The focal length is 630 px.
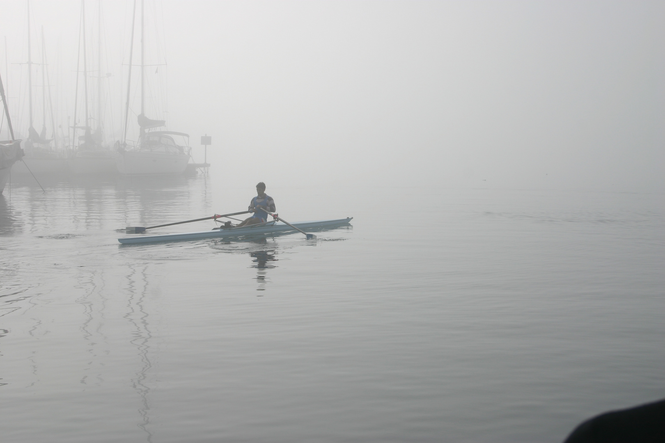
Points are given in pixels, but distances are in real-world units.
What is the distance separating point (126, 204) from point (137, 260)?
62.1 ft

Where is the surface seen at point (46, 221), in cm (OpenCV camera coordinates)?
(-1010, 1, 2214)

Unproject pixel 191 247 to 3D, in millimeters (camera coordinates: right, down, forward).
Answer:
(-3546, 668, 15812)

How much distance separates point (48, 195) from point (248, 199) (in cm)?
1224

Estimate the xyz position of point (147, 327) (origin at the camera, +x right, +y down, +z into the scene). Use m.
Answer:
(-2.41, 1.37, 8.14)

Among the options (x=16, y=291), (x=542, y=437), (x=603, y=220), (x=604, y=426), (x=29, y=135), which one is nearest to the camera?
(x=604, y=426)

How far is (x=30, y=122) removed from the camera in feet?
204

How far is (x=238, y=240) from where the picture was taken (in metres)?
17.3

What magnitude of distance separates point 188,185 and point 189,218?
34.8 m

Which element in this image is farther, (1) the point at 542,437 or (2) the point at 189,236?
(2) the point at 189,236

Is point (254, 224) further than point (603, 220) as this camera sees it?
No

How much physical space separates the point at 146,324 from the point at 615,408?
572cm

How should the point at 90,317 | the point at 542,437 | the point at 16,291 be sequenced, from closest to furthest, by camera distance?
the point at 542,437
the point at 90,317
the point at 16,291

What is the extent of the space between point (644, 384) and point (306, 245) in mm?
11696

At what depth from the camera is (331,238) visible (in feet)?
61.7

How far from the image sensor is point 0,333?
7617 mm

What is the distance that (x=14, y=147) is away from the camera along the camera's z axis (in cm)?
3638

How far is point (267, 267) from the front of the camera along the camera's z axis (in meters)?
13.2

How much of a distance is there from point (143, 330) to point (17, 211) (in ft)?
70.2

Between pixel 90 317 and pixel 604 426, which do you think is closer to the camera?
pixel 604 426

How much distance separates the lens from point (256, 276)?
12.1 meters

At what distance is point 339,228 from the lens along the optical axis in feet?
71.7

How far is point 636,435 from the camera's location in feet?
4.45
